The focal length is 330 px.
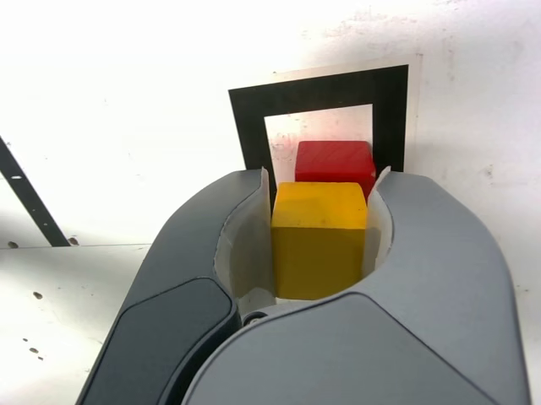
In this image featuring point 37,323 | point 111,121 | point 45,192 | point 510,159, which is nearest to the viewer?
point 510,159

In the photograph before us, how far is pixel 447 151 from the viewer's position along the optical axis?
19.1 cm

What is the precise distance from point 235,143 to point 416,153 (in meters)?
0.109

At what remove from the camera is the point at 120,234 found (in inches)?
10.44

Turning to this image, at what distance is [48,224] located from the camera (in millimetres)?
271

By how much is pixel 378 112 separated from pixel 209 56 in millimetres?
99

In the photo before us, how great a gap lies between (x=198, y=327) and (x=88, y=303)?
317 millimetres

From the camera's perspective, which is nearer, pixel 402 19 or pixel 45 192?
pixel 402 19

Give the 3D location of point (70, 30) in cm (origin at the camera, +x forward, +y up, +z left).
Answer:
(18.4, 9.7, 11.1)

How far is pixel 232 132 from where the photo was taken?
20.3 centimetres

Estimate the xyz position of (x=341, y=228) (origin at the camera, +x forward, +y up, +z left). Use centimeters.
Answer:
(12.2, -0.9, -2.7)

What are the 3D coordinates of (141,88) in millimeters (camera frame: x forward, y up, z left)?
(196, 69, 76)

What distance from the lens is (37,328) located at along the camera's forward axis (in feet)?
1.201

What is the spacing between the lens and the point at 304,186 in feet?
0.497

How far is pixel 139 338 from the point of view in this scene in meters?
0.064

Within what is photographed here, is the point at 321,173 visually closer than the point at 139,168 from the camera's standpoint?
Yes

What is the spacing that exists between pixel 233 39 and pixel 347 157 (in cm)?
8.7

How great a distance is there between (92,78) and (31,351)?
0.371m

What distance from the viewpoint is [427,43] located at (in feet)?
0.533

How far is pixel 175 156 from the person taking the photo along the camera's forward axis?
0.219m

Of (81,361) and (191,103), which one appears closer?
(191,103)

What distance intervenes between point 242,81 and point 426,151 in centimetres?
11.4

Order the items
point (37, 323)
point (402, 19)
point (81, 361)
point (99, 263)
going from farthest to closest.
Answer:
1. point (81, 361)
2. point (37, 323)
3. point (99, 263)
4. point (402, 19)
